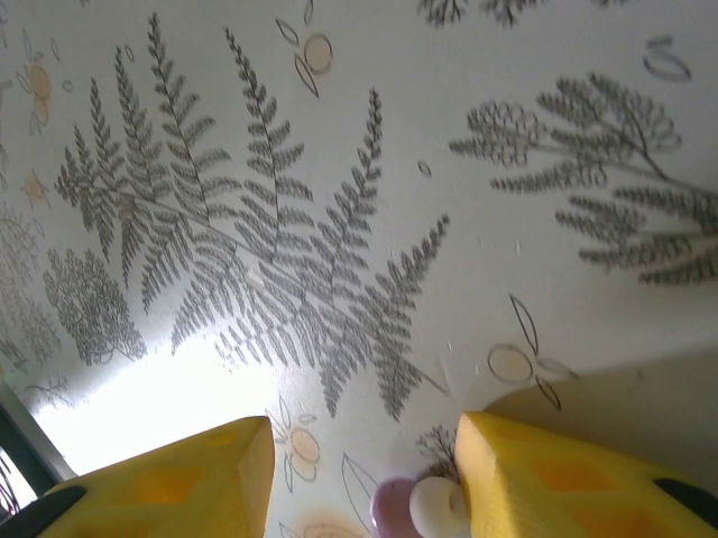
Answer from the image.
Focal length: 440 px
what's the real distance the earbud located at <417, 508> to the point at <394, 263>
Report lengths in cm. Use a full sentence. -> The distance of the earbud located at <417, 508> from the point at <394, 263> is about 5.1 centimetres.
what's the real distance the point at <44, 248> to the point at <392, 331>
Report lengths in cm. Use a full sentence. -> The distance of the point at <44, 248> from the point at <392, 331> is about 17.1 centimetres.
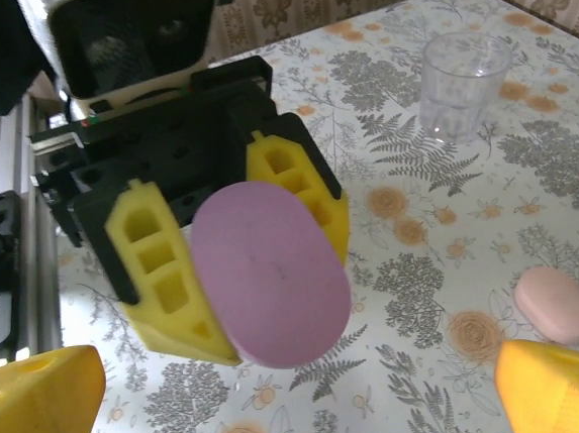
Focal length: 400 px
what's the real distance the closed purple charging case located at <270, 275> to the pink case located at <557, 305>
Report lengths in cm. Use a full sentence. -> The distance of the closed purple charging case located at <270, 275> from the pink case located at <557, 305> is about 26.5 centimetres.
what's the real distance the point at <538, 266> to the point at <29, 394>
Report lengths in cm. Use a full sentence. -> The distance of the point at <538, 266> from the point at <29, 394> is about 33.8 centimetres.
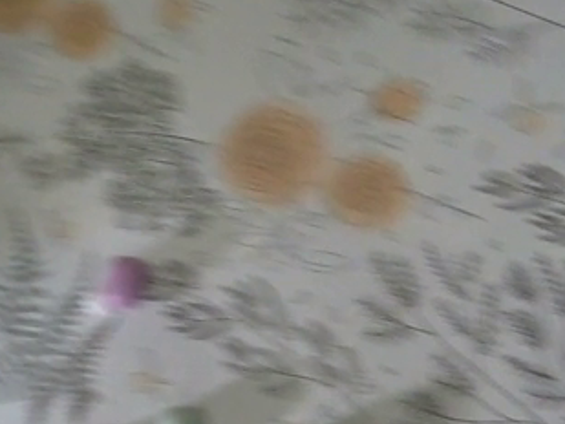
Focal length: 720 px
what's the real distance the point at <267, 271> to the point at <176, 300>
Report lengths in cm. Use a full sentence. -> The distance of the point at <267, 271> from the point at <176, 300> is about 3.9 centimetres.
what's the real distance the point at <514, 421> to the point at <313, 148>
Report lengths in cm. Use a full sentence. -> The distance of the point at <514, 421> from the point at <313, 148> is about 12.7 centimetres.
